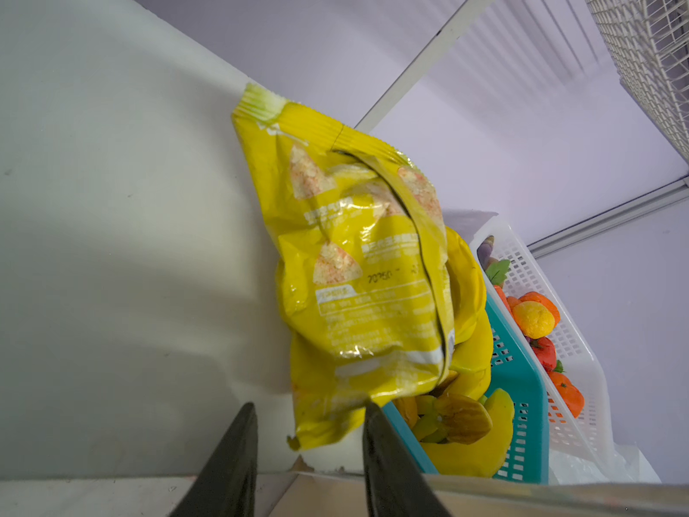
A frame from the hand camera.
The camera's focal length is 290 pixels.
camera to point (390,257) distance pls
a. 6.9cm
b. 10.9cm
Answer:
b. 10.9cm
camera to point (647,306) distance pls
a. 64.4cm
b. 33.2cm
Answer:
a. 64.4cm
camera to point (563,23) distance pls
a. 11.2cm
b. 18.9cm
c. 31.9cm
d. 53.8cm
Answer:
c. 31.9cm
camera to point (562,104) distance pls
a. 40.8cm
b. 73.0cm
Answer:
a. 40.8cm
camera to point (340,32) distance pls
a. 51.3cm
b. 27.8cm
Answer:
b. 27.8cm
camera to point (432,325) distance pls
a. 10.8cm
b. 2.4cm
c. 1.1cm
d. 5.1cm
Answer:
a. 10.8cm
